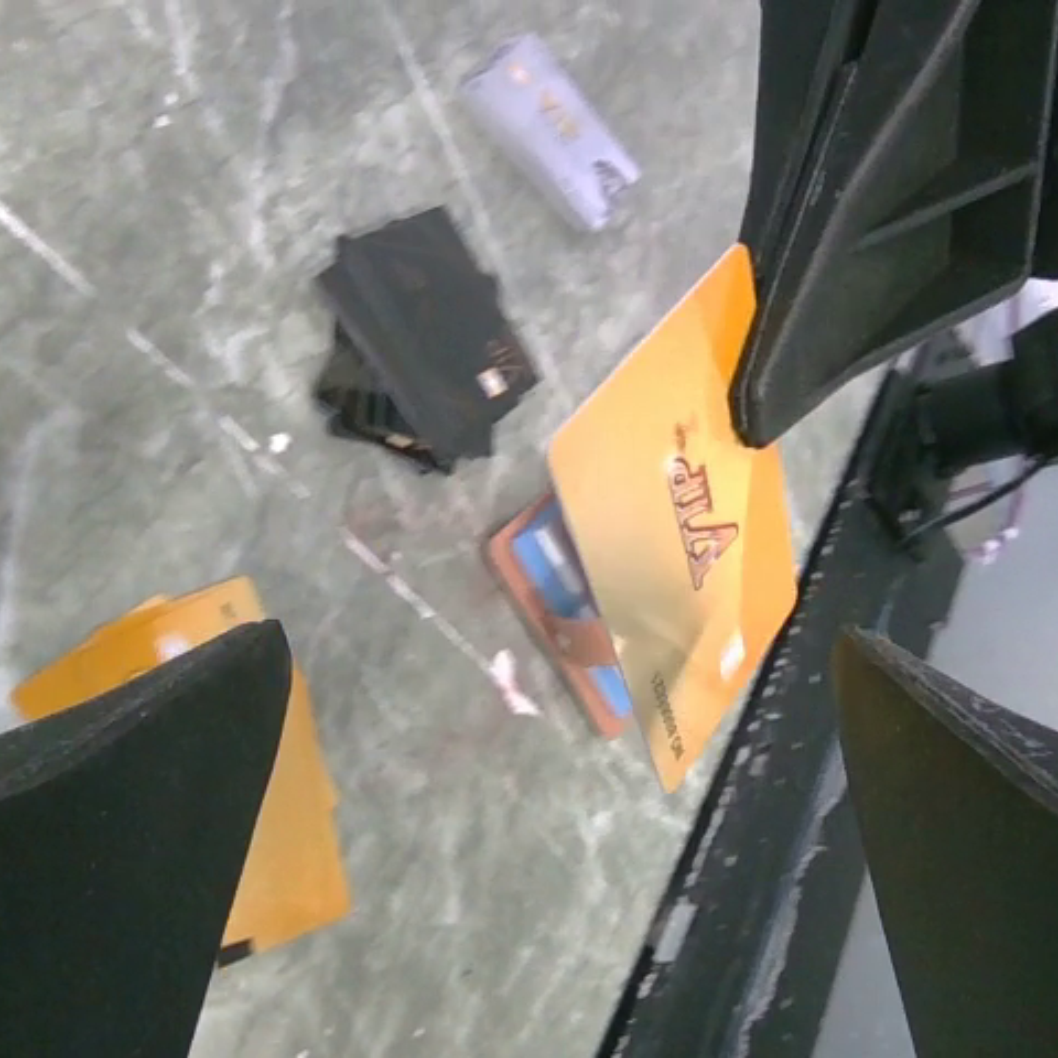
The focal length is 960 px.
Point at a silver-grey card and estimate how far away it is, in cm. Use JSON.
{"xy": [523, 98], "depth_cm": 44.6}
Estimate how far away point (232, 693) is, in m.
0.126
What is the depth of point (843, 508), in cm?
57.7
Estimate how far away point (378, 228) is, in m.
0.392
